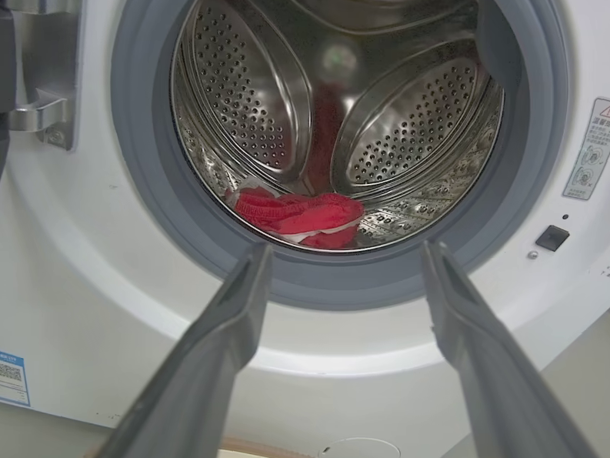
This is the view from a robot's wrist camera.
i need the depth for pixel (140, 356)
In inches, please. Pixel (140, 356) sits about 16.6 inches away.
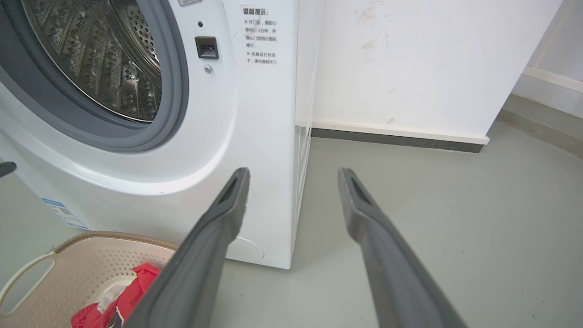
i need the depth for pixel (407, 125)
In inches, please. Pixel (407, 125) sits about 34.1 inches away.
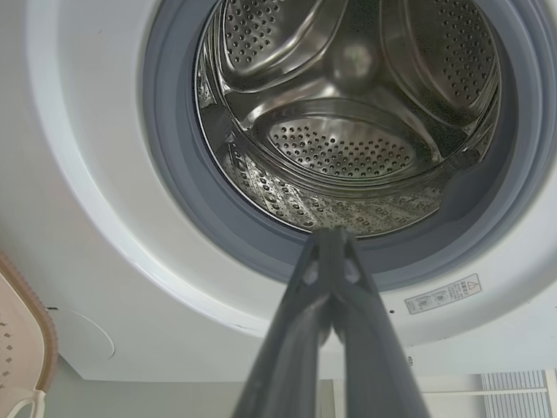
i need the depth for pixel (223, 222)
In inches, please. Pixel (223, 222) sits about 15.1 inches away.
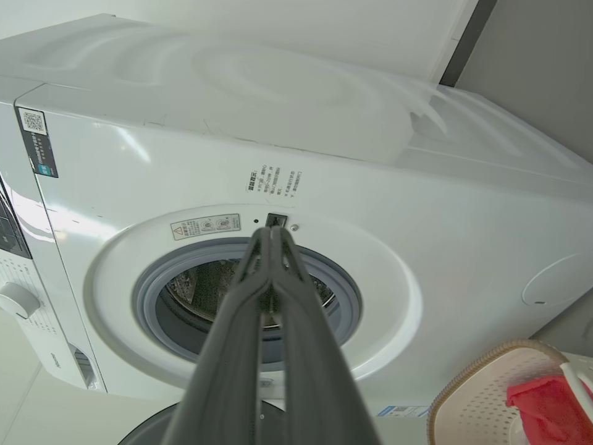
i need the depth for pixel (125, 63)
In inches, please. Pixel (125, 63) sits about 13.8 inches away.
